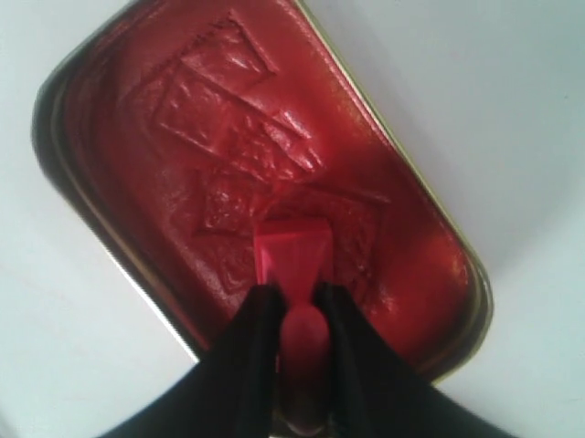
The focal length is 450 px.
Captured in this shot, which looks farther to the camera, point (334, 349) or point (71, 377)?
point (71, 377)

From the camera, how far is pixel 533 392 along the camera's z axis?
0.515 feet

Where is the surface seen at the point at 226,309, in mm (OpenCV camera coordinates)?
(-21, 36, 145)

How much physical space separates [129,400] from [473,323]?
0.400 feet

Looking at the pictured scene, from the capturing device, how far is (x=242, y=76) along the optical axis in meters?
0.132

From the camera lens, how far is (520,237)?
14.9 centimetres

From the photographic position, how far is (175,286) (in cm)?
14.4

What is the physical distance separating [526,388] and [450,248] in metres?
0.061

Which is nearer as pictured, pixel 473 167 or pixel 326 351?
pixel 326 351

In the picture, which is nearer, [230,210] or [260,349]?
[260,349]

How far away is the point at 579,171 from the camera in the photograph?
0.144m

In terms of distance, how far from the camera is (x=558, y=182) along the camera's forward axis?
0.145m

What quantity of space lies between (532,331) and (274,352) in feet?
0.329

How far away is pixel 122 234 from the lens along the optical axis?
142 millimetres

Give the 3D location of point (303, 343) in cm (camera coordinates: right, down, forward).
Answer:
(0.3, 3.1, 9.5)

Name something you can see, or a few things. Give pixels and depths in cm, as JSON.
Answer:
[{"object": "red stamp", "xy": [291, 253], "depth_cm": 11.5}, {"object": "open red ink pad tin", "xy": [183, 109], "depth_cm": 13.4}]

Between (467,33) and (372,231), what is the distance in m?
0.067

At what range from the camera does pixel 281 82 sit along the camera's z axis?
5.25 inches
